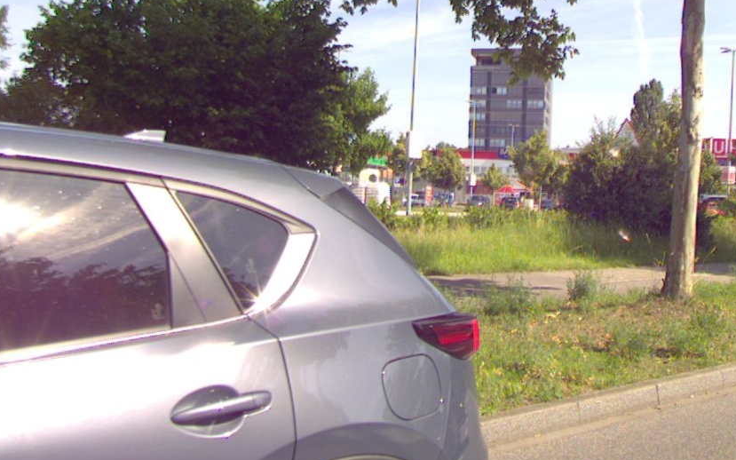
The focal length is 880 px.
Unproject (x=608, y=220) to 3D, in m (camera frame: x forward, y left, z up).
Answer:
(23.54, -6.51, 0.24)

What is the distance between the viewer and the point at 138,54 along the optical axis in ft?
42.9

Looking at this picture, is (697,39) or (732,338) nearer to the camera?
(732,338)

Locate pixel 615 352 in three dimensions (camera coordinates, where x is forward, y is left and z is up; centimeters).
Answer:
(814, -231, -109)

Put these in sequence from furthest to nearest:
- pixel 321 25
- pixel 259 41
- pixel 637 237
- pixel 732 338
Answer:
pixel 637 237 > pixel 321 25 > pixel 259 41 > pixel 732 338

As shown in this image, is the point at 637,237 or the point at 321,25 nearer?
the point at 321,25

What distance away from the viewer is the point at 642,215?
23263mm

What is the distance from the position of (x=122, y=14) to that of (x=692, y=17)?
8787 mm

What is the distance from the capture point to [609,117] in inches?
957

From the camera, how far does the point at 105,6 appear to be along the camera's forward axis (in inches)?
551

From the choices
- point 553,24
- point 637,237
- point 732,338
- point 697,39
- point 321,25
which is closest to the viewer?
point 732,338

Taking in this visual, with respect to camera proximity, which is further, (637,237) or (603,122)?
(603,122)

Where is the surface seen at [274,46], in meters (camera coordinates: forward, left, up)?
(14.12, 1.48, 2.83)

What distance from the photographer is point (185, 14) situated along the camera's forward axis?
1324 cm

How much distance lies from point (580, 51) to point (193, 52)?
611 cm

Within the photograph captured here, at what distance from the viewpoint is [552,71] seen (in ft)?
46.8

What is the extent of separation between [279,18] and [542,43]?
15.9ft

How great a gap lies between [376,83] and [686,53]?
32.2 m

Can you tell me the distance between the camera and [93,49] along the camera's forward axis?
44.5 ft

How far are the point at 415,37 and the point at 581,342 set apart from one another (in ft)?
115

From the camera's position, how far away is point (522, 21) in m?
13.8

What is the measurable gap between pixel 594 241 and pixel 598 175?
258 centimetres

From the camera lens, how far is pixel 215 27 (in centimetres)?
1393
